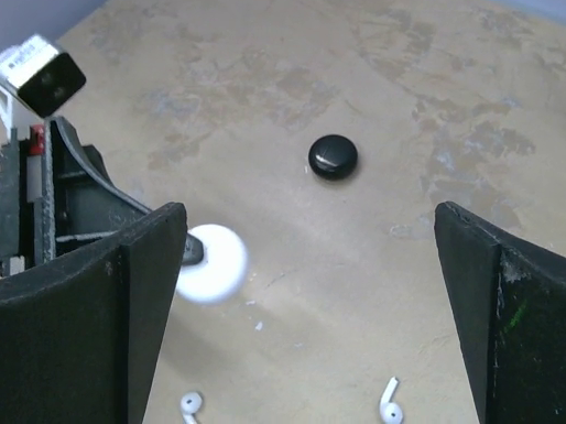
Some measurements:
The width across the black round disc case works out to 4.8 cm.
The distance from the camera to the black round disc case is 42.5 cm.
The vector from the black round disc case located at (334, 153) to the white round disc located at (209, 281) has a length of 20.5 cm.
